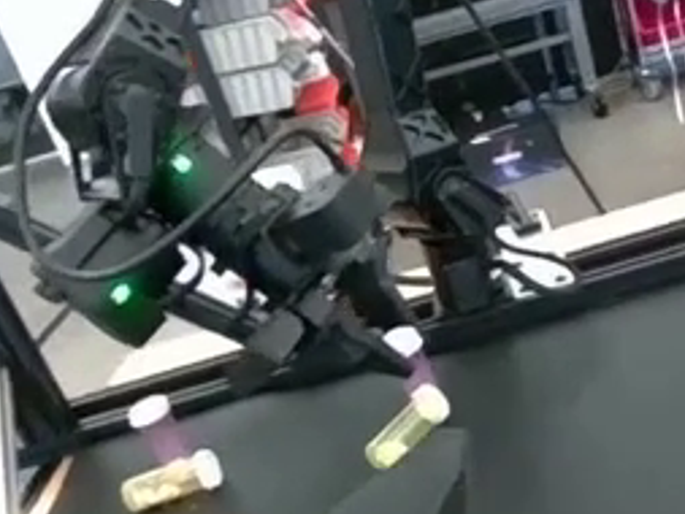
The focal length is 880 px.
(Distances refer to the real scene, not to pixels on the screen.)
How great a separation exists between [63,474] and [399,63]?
412mm

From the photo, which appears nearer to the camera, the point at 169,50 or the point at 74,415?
the point at 169,50

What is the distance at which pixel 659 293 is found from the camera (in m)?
0.653

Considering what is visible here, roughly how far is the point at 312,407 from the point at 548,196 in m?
2.923

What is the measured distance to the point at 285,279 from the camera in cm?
56.6

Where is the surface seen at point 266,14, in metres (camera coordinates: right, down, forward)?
(-0.047, -0.162, 0.617)

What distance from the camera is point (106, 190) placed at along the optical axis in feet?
1.782

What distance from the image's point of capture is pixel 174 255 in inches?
21.65

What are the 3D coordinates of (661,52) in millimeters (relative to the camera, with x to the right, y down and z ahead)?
(1606, -1033, 4264)

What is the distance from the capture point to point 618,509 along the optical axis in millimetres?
446

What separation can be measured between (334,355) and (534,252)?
221mm

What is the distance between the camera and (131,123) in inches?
20.69

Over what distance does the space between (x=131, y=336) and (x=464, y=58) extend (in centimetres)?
401.8

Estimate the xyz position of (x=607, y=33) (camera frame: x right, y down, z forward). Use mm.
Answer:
(1358, -1144, 4384)

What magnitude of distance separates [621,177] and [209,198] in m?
3.102

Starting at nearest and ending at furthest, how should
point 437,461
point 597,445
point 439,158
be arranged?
point 437,461
point 597,445
point 439,158

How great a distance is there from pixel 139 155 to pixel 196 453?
0.833 feet

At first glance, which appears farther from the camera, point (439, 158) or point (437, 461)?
point (439, 158)

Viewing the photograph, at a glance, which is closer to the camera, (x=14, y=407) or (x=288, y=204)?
(x=288, y=204)

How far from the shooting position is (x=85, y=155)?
0.547 meters

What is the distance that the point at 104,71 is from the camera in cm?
52.8

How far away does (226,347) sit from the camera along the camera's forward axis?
2.663ft

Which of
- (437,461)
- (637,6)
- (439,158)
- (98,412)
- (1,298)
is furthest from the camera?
(637,6)
